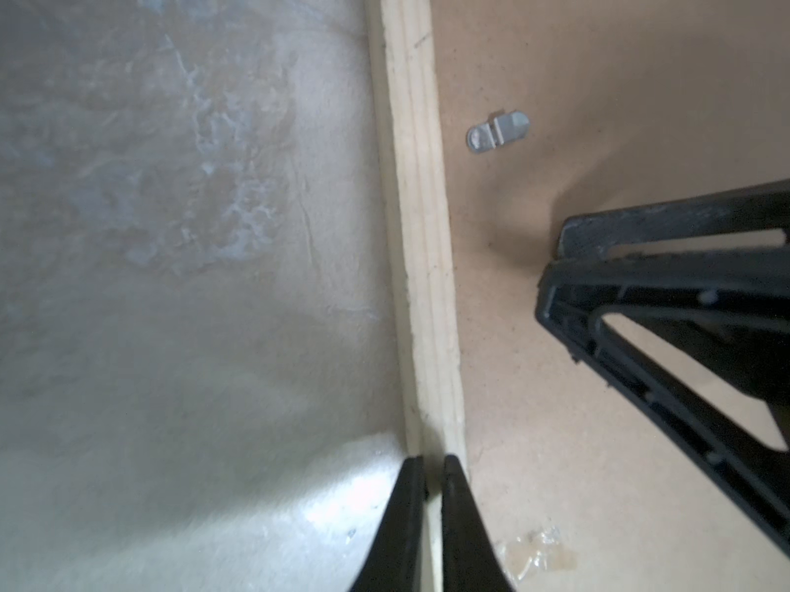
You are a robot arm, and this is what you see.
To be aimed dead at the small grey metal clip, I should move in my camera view up.
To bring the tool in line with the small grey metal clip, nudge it right.
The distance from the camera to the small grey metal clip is 5 inches.
